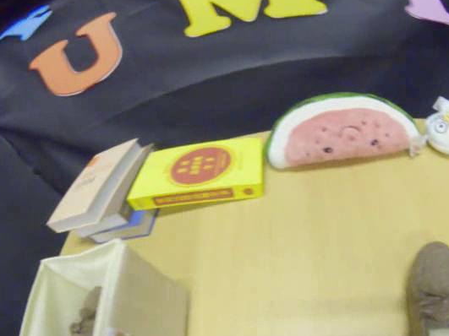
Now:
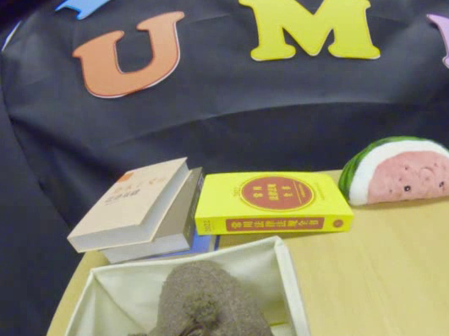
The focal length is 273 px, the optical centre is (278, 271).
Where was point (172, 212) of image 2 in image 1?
[117, 193]
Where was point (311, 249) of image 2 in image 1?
[221, 217]
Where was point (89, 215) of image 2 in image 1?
[62, 202]
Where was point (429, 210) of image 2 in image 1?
[362, 171]
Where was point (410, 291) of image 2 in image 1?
[293, 263]
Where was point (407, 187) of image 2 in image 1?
[328, 149]
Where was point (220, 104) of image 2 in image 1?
[168, 81]
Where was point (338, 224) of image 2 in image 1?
[249, 192]
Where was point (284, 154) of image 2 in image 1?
[238, 117]
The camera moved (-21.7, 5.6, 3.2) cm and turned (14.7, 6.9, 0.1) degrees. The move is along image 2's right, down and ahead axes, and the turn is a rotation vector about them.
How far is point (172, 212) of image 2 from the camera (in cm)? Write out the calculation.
Same point in image 1: (117, 193)
Lens distortion: too large to triangulate
Depth ~ 43.9 cm
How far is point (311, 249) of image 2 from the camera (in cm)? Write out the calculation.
Same point in image 1: (221, 217)
Lens distortion: too large to triangulate
Depth ~ 44.4 cm
